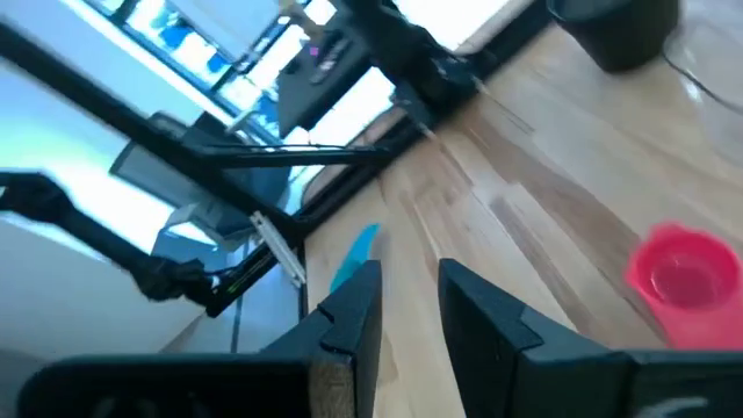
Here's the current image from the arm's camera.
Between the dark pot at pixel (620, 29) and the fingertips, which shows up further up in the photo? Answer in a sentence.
The dark pot at pixel (620, 29) is further up in the photo.
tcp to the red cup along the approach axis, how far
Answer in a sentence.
The forward offset of the red cup from the gripper's fingertips along the gripper's pointing direction is 14.8 cm.
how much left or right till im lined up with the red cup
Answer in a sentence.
The left/right displacement of the red cup relative to the tool tip is 21.6 cm to the right.
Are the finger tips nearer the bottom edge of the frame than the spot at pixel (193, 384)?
No.
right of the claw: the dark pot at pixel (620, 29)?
Yes
